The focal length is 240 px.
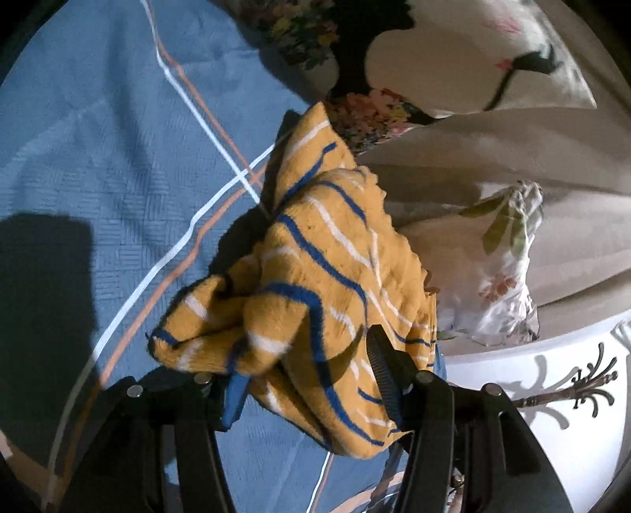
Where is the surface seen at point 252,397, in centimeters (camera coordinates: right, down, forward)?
(-3.4, 7.2, 11.6)

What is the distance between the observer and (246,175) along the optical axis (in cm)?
13.5

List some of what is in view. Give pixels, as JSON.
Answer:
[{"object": "beige sheet", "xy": [513, 142]}, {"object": "dark floral cushion", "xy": [454, 59]}]

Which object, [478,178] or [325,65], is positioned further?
[478,178]

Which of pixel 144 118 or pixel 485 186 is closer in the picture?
pixel 144 118

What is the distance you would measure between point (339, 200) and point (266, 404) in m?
0.115

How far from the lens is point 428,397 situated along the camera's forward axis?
0.067 meters

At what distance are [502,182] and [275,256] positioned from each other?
33.2 centimetres

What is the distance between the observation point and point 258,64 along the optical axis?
14.7 centimetres

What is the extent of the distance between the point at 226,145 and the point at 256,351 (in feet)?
0.372

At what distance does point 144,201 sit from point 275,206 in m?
0.078

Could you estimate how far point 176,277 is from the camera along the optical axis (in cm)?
9.4

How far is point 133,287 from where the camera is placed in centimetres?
7.6

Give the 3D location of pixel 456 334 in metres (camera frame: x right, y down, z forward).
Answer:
(0.395, 0.193, 0.575)

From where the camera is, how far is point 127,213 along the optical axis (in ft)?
0.249

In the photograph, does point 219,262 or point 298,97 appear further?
point 298,97

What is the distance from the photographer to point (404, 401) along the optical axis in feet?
0.241

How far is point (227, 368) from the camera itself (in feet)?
0.279
